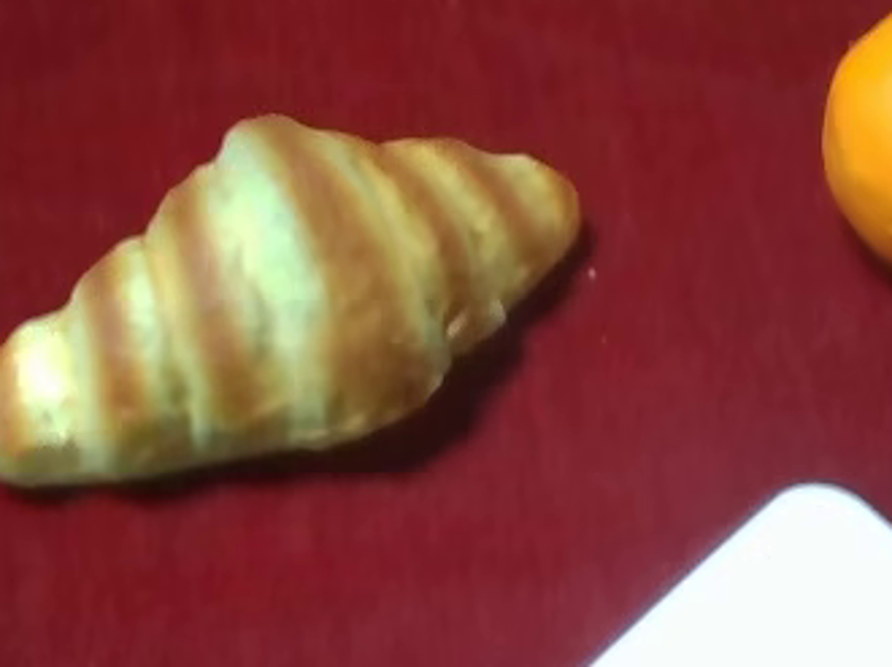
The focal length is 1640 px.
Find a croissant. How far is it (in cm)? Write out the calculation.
Pixel: (301, 292)
Edge pixels: (160, 205), (371, 430)
Size in the image = √((371 − 160)² + (430 − 205)²) = 308 px
Physical size ≈ 7.3 cm
Distance from the camera = focal length × physical size / size in the image = 1640 × 7.3 / 308 = 38.9 cm
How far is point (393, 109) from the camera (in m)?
0.440
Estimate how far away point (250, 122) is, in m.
0.388
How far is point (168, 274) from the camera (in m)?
0.369
